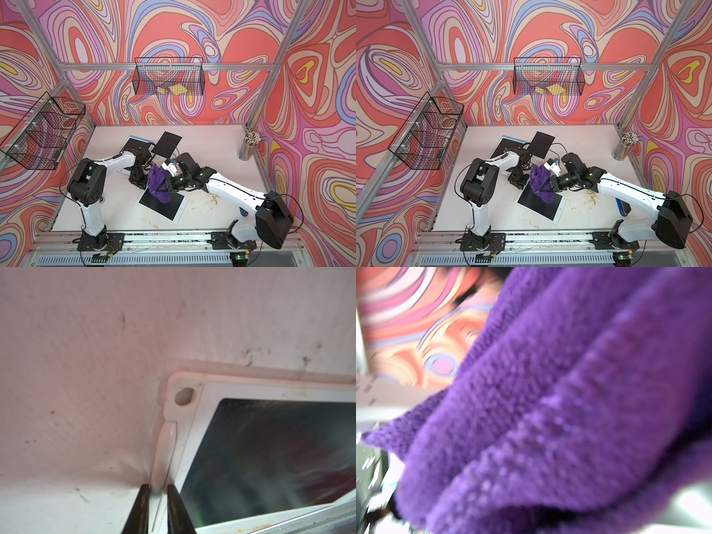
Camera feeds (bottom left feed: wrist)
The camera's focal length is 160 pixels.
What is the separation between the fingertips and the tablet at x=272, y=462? Roughly 3.0 inches.
